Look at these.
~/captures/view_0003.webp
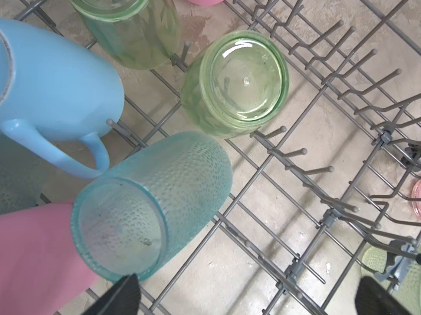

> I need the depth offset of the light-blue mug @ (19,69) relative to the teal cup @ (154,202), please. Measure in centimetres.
roughly 3cm
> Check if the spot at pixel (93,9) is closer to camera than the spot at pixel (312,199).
yes
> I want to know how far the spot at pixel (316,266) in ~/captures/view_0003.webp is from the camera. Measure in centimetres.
roughly 28cm
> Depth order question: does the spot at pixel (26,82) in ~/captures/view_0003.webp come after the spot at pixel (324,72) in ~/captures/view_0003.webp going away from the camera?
no
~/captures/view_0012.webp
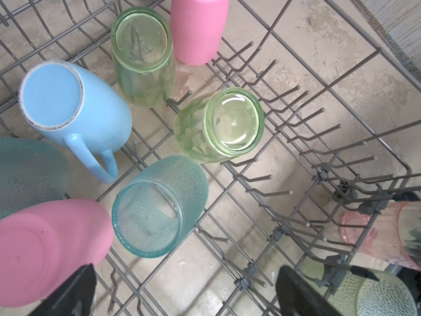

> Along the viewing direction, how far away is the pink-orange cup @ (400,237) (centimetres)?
roughly 29cm
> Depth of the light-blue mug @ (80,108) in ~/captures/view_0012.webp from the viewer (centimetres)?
roughly 16cm
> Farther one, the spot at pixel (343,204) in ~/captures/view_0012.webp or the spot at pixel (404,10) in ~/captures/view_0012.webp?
the spot at pixel (404,10) in ~/captures/view_0012.webp
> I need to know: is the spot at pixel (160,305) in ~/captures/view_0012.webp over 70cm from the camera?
no
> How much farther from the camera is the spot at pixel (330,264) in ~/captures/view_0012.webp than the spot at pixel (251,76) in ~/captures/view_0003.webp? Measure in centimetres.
10cm
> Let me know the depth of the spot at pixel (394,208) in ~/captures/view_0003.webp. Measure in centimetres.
roughly 29cm
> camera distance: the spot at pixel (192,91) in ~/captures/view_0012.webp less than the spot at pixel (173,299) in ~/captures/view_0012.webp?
no
